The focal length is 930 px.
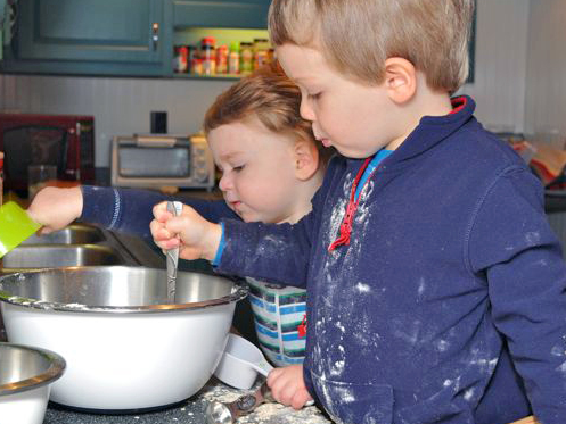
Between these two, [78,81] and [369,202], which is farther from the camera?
[78,81]

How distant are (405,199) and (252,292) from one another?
0.47 meters

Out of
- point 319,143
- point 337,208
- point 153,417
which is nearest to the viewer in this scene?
point 153,417

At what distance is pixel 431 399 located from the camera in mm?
952

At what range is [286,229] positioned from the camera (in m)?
1.22

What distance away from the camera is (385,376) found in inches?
37.9

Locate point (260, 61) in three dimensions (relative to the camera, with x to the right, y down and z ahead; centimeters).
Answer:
(-10, -67, 412)

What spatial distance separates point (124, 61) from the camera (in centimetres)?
391

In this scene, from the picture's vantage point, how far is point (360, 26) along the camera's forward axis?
95 centimetres

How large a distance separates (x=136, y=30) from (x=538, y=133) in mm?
1950

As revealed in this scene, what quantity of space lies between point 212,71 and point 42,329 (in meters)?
3.39

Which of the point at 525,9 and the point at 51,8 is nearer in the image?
the point at 51,8

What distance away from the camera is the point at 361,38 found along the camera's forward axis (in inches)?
37.3

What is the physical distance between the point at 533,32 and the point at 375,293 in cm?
381

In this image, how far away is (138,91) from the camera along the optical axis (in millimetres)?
4219

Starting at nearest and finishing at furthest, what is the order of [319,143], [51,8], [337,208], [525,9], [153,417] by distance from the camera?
[153,417]
[337,208]
[319,143]
[51,8]
[525,9]

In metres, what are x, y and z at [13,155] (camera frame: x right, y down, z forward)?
(-1.06, -0.22, 3.67)

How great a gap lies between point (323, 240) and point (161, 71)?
3.02 m

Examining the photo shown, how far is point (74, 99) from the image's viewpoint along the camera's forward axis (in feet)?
13.6

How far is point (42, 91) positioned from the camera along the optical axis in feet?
13.5

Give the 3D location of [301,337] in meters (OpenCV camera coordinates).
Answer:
(0.03, 0.18, 1.34)

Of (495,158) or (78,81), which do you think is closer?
(495,158)

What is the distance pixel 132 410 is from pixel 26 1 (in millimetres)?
3166
